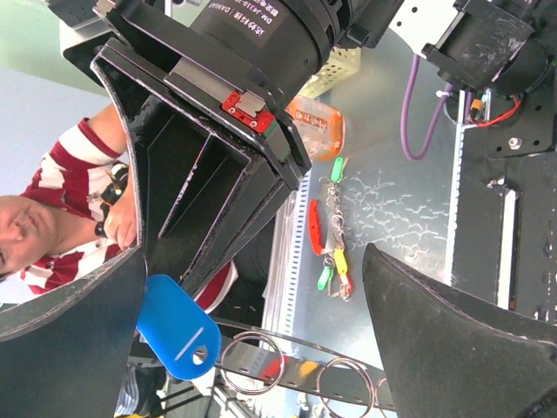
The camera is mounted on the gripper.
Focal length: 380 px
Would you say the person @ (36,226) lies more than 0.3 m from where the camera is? yes
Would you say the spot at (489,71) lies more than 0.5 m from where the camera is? no
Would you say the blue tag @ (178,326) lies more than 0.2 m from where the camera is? no
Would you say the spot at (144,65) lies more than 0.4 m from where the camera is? no
